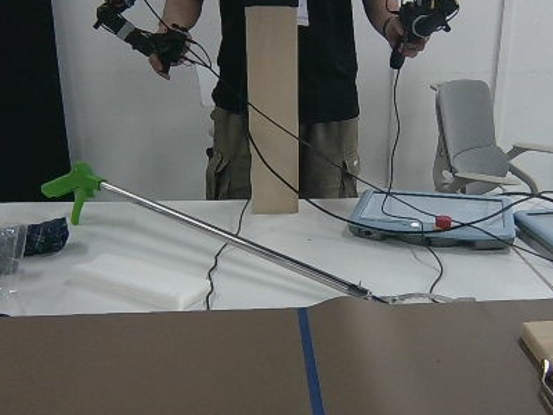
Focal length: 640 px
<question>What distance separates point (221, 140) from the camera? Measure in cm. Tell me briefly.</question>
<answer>The range from the camera to point (221, 140) is 166.1cm.</answer>
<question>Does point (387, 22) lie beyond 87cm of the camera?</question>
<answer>Yes.</answer>
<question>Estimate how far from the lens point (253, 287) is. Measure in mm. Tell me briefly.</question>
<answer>In camera coordinates, point (253, 287) has a depth of 980mm.</answer>
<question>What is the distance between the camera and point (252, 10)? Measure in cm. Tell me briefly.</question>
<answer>From the viewpoint of this photo, point (252, 10) is 117.3cm away.</answer>
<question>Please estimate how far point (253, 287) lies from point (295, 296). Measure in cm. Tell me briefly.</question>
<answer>distance from point (253, 287) to point (295, 296) is roughly 7.0cm</answer>
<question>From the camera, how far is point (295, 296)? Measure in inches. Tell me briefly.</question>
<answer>From where the picture was taken, point (295, 296) is about 37.4in away.</answer>
